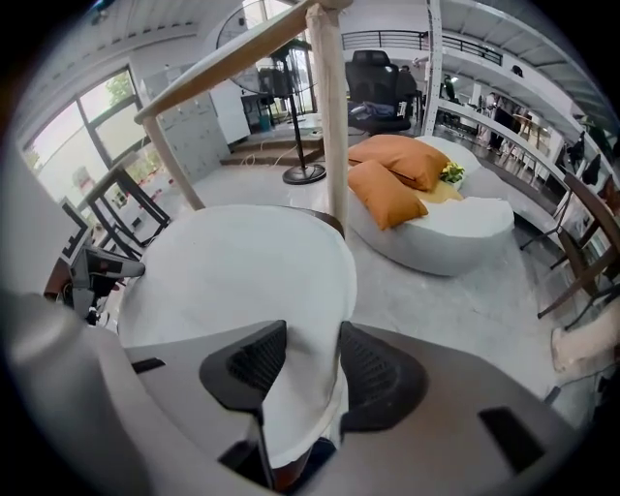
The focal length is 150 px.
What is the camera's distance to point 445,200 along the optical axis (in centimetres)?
52.1

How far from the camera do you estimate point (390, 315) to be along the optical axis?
0.513 meters

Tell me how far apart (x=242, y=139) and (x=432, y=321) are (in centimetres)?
381.9

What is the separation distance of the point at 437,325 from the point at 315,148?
2038 millimetres

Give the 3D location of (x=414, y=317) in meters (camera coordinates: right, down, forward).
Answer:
(0.390, 0.282, 0.489)

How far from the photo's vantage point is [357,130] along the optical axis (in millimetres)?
1274

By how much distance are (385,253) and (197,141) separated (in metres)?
3.192

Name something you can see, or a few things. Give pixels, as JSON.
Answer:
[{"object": "cushion", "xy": [232, 271]}, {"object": "white beanbag", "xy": [455, 232]}]

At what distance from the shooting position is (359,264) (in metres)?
0.674

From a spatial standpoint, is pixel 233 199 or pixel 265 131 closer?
pixel 233 199

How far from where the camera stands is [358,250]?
2.381 feet

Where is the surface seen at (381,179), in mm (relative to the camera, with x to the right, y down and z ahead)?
(267, -275, 546)

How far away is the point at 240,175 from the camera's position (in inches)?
67.38

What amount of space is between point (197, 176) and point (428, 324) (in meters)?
3.443

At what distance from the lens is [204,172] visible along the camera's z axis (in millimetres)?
2174

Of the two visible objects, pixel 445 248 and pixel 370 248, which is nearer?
pixel 445 248

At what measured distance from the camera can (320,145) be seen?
1672 millimetres

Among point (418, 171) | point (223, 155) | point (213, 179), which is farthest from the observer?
point (223, 155)
